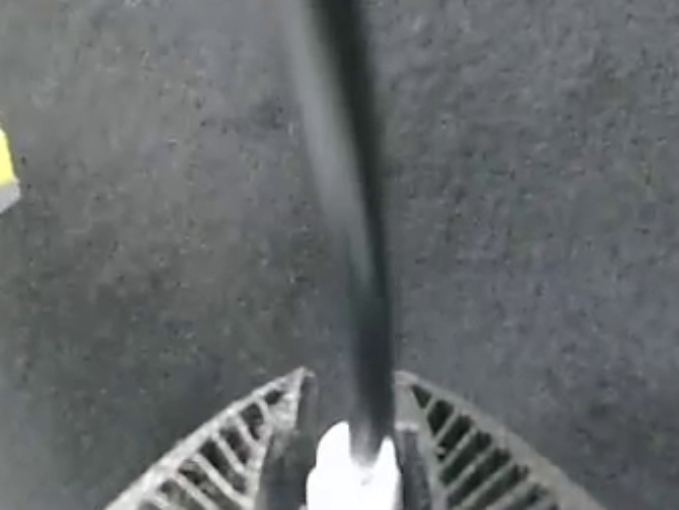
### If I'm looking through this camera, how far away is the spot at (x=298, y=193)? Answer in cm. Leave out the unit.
17.6

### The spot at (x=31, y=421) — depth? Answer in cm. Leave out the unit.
19.3

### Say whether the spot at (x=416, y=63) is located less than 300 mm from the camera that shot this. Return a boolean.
true

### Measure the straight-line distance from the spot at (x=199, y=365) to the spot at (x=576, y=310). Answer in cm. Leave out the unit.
7.3

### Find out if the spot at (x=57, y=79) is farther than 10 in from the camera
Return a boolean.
false

